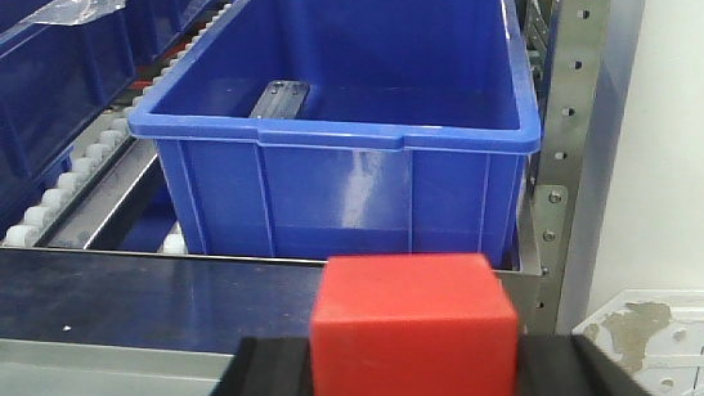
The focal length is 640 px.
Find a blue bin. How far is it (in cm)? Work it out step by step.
Position in the image: (404, 151)
Endpoints: (135, 109), (538, 122)
Size in pixels = sqrt((538 - 135)^2 + (122 - 109)^2) = 403 px
Real size: about 34.2 cm
Depth = focal length * real size / size in pixels = 640 * 34.2 / 403 = 54.3 cm
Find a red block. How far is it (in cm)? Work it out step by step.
Position in the image: (416, 331)
Endpoints: (313, 375), (514, 375)
Size in pixels = 514 - 313 = 201 px
Real size: about 3.3 cm
Depth = focal length * real size / size in pixels = 640 * 3.3 / 201 = 10.5 cm
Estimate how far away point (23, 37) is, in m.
0.70
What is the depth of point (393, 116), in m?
0.90
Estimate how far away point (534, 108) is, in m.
0.56
